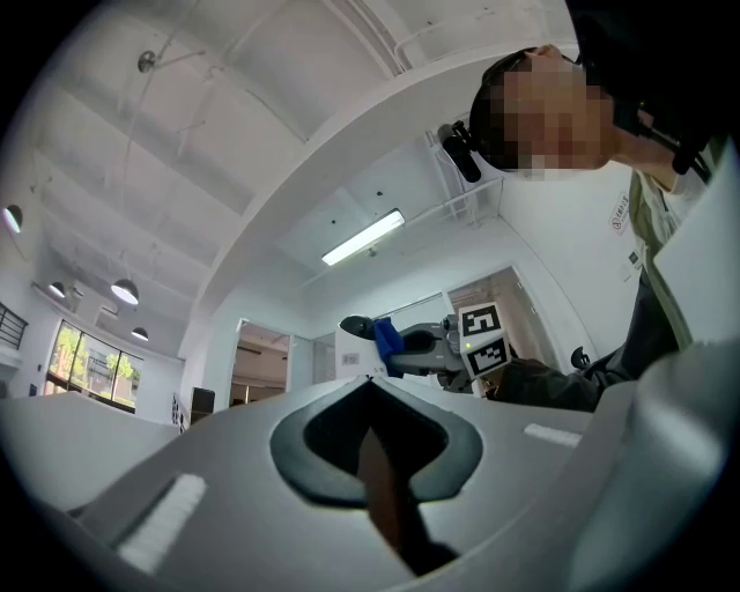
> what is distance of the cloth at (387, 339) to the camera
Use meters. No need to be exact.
0.26 m
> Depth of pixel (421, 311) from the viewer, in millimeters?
2648 mm
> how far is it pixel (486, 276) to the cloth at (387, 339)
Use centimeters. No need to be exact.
262 cm
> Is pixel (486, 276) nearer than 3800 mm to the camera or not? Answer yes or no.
yes
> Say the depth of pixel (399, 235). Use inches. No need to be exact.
130 in
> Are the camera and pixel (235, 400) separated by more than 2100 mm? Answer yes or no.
yes
